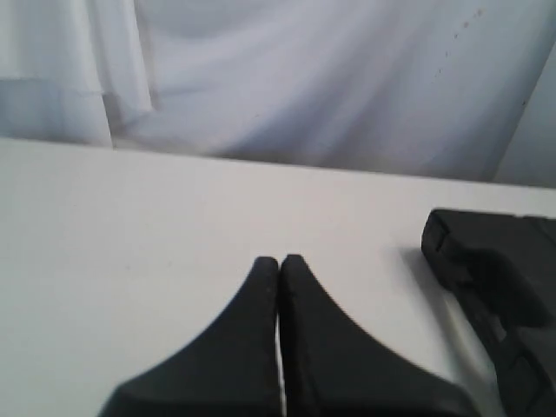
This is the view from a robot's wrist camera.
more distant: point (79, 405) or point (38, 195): point (38, 195)
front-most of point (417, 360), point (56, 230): point (417, 360)
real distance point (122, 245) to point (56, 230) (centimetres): 8.4
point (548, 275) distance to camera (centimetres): 39.4
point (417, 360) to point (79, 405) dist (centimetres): 26.6
